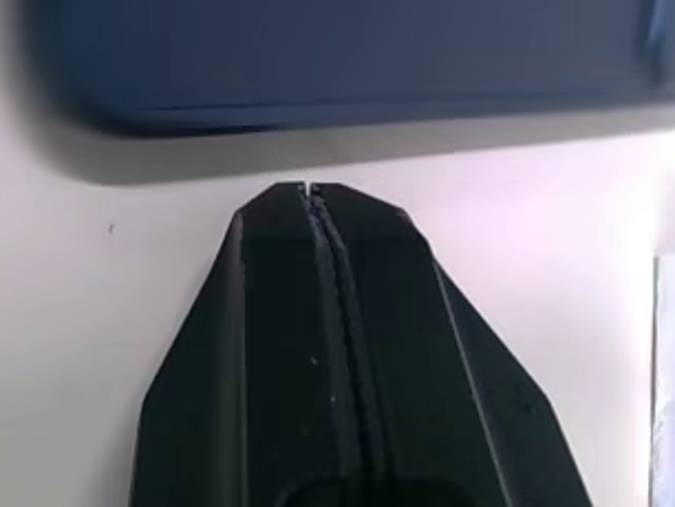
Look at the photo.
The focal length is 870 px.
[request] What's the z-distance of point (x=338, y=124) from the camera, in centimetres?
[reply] About 10.4 cm
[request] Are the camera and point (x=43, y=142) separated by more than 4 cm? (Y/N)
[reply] Y
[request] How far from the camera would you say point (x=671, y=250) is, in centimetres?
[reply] About 17.7 cm
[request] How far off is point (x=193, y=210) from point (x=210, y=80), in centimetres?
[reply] About 1.5 cm
